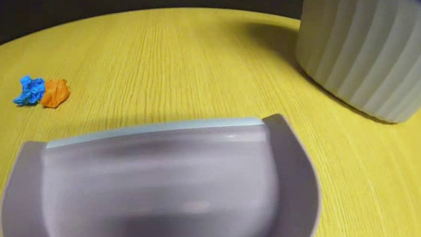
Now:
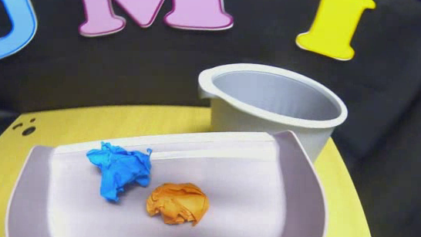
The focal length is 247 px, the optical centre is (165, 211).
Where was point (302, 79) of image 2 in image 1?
out of view
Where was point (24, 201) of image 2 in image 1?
moved
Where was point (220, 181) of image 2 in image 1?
moved
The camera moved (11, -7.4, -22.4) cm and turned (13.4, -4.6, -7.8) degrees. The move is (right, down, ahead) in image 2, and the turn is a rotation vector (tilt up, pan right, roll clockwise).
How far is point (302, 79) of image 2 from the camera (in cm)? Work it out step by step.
In image 1: out of view, so can't triangulate
Depth by eye ≈ 31.1 cm
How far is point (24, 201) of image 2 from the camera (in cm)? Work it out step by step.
In image 1: it moved, so can't triangulate
Depth by eye ≈ 14.4 cm
